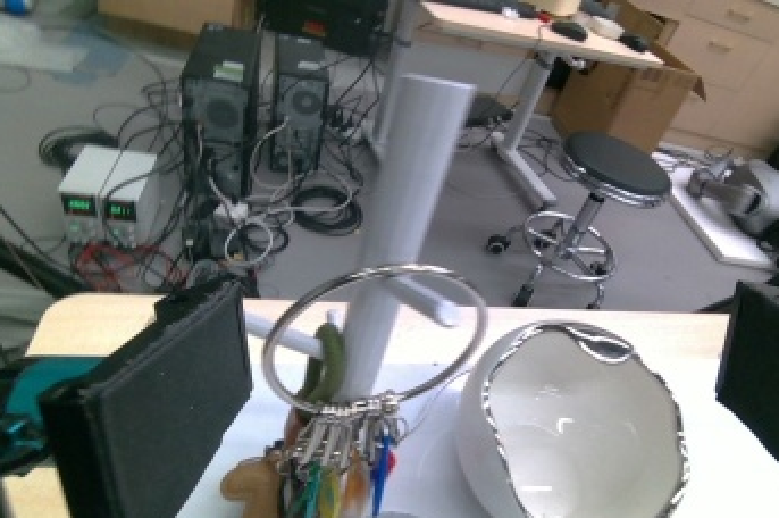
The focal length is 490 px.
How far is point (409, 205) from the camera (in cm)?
15.3
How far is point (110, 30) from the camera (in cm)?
205.7
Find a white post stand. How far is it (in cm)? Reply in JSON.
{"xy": [432, 105], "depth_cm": 13.2}
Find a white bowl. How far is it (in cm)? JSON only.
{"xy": [573, 450], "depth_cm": 33.2}
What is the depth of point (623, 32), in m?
1.57
